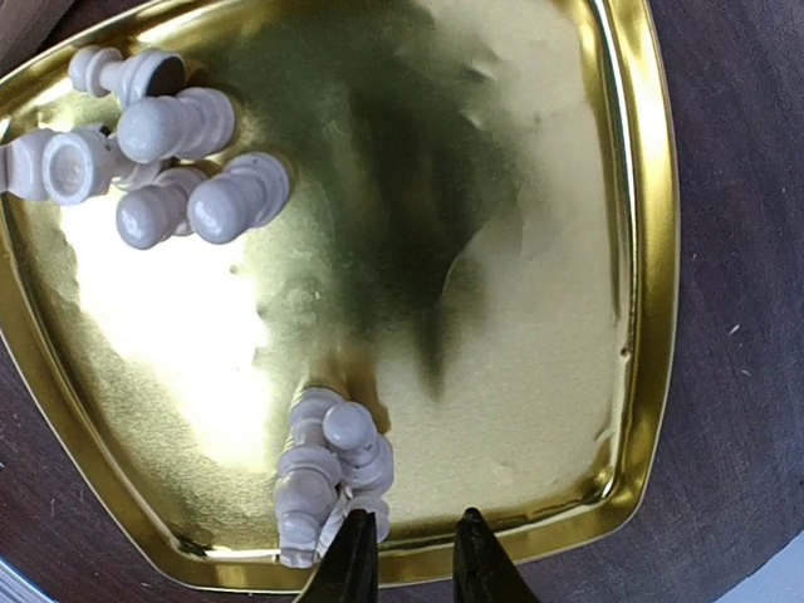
1. If we only count the gripper's forward direction, how far is the gold tray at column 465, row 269 from the fingertips, in cm?
3.1 cm
2. If we only count the gripper's forward direction, how far is the pawn at column 244, row 197 from the fingertips, in cm?
0.7 cm
3. Test item: indicate whether the pawn at column 244, row 197 is located left or right of the gripper.
left
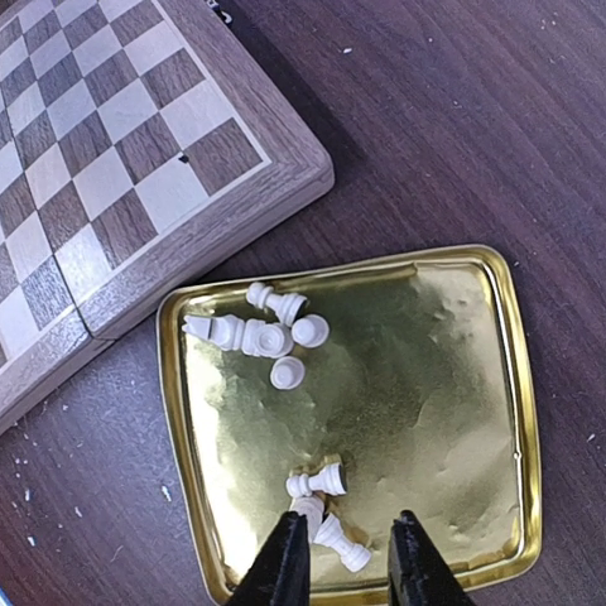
4. If we only count the gripper's forward direction, how far is the board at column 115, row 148 from the fingertips, in cm?
14.5 cm
5. If we only count the gripper's forward direction, how far is the shiny gold tray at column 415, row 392 from the fingertips, in cm?
10.7 cm
6. Test item: indicate whether the shiny gold tray is located left or right of the gripper.
right
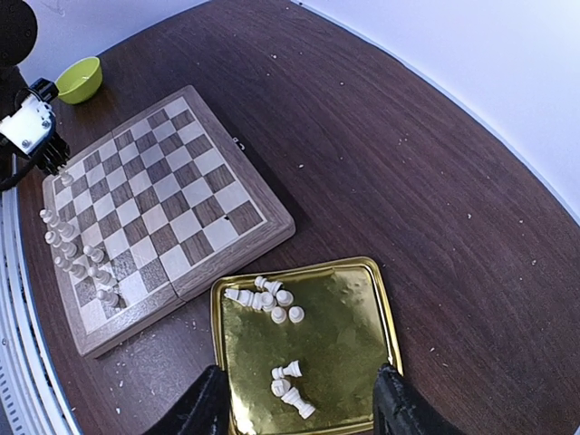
7. If we only count the gripper's forward direction, how far is the gold tray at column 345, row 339 from the fingertips, in cm?
15.1 cm
8. If we only count the gripper's forward direction, how far is the pawn at column 95, row 254 from the fingertips, in cm?
19.2 cm
9. Test item: indicate whether the pawn at column 95, row 254 is located left or right of the gripper.
left
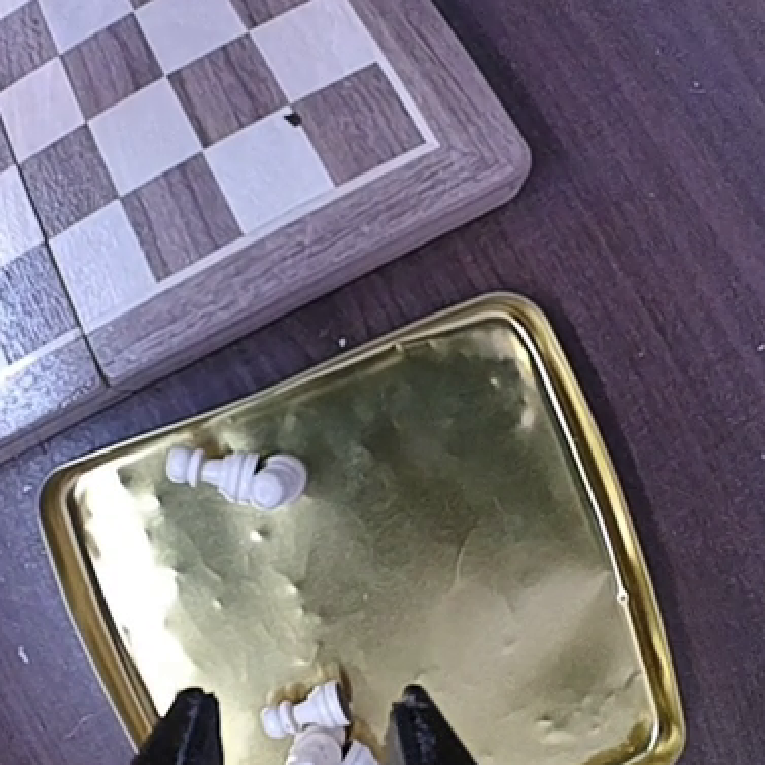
10. If we only count the gripper's forward direction, how far is the board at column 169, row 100 from the fingertips, in cm?
15.7 cm
11. If we only count the gripper's forward direction, how far is the gold tray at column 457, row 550 from the fingertips, in cm?
10.1 cm
12. Test item: indicate whether the gold tray is located left or right of the gripper.
right
